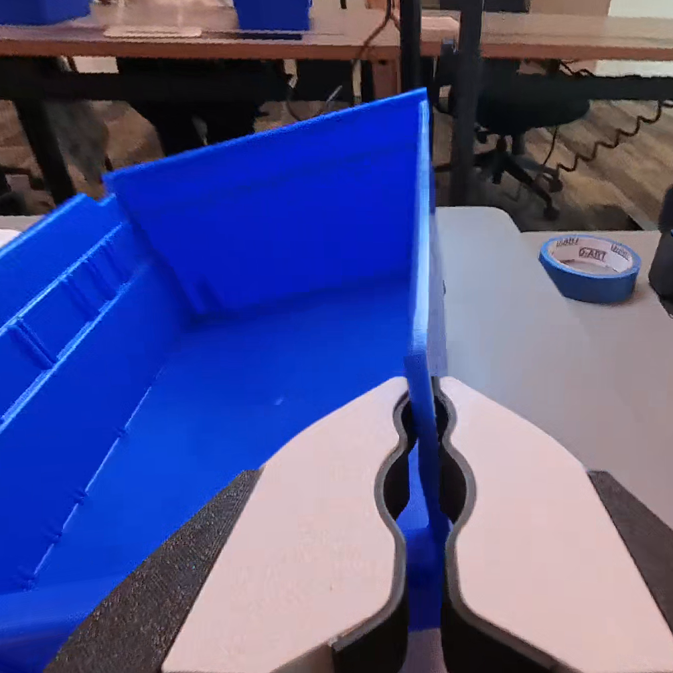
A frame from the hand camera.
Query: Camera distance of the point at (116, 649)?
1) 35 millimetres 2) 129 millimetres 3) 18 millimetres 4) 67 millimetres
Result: 4
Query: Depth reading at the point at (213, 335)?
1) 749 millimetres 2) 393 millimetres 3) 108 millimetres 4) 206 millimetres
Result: 2
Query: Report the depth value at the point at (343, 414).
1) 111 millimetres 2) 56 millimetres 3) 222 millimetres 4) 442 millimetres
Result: 1
